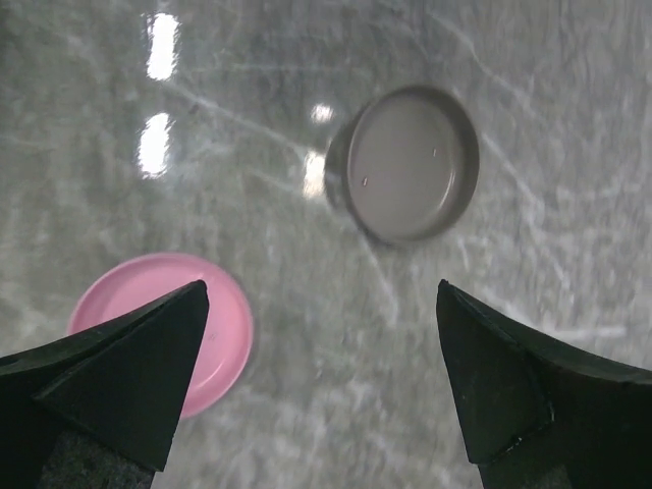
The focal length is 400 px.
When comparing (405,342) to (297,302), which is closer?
(297,302)

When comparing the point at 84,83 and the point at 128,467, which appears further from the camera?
the point at 84,83

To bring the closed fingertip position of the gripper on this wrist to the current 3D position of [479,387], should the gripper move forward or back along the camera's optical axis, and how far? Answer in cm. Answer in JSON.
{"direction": "back", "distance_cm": 4.5}

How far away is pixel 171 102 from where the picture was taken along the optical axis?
275mm

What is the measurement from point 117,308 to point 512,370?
258mm

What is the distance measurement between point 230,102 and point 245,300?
13.9cm

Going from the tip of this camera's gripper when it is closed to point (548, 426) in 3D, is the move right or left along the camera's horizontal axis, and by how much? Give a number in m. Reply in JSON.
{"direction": "right", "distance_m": 0.043}

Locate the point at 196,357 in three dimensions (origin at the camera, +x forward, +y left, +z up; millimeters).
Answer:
(139, 48, -40)

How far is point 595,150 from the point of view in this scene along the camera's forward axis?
1.114 ft

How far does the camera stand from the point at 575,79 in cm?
32.9

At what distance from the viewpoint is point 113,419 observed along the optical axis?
0.289 ft

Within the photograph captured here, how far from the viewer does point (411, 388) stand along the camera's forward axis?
0.330 metres

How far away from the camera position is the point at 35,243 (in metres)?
0.268

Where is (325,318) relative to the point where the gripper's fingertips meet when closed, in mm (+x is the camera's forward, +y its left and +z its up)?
(161, 1, -40)

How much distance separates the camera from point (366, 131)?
0.968ft

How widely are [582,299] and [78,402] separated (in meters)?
0.386

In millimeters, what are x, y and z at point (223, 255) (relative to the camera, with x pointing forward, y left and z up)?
(291, 80, -9)

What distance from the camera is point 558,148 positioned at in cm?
33.3

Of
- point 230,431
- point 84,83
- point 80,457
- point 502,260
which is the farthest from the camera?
point 502,260

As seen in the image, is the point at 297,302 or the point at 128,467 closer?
the point at 128,467

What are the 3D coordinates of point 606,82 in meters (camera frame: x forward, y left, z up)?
(0.335, -0.231, 0.136)

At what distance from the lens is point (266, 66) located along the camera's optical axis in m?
0.284

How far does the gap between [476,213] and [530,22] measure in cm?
15.8

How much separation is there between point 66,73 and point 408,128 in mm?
236

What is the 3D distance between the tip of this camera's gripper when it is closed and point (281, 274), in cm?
15.5

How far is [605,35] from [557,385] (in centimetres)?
37.9

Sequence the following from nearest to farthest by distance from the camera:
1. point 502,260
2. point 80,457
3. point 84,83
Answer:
point 80,457 < point 84,83 < point 502,260
